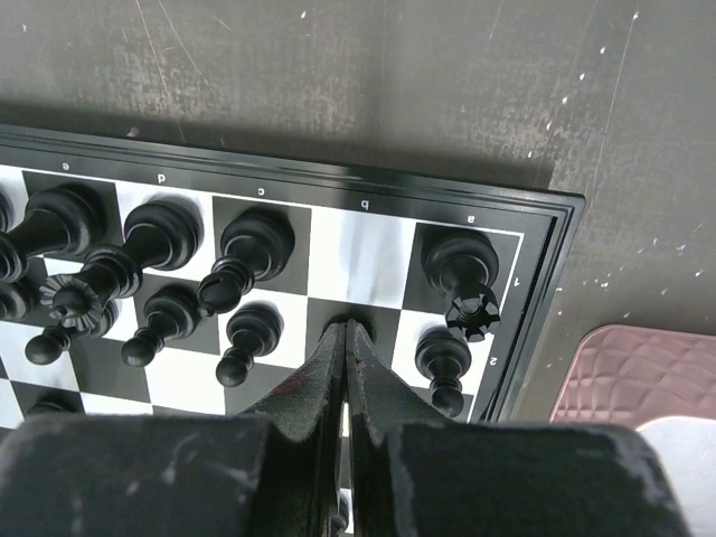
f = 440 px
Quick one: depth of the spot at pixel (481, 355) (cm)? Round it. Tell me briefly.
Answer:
Seen from the camera, the spot at pixel (481, 355) lies at a depth of 17 cm.
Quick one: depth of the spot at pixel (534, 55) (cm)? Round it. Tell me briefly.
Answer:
Seen from the camera, the spot at pixel (534, 55) lies at a depth of 14 cm.
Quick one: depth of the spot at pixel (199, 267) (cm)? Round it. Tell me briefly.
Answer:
Seen from the camera, the spot at pixel (199, 267) lies at a depth of 17 cm.
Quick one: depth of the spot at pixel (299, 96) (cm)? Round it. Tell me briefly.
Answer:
Seen from the camera, the spot at pixel (299, 96) lies at a depth of 15 cm.
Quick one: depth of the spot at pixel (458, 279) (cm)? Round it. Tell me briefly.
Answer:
Seen from the camera, the spot at pixel (458, 279) lies at a depth of 14 cm.
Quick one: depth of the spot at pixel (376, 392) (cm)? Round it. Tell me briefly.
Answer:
Seen from the camera, the spot at pixel (376, 392) lies at a depth of 9 cm.
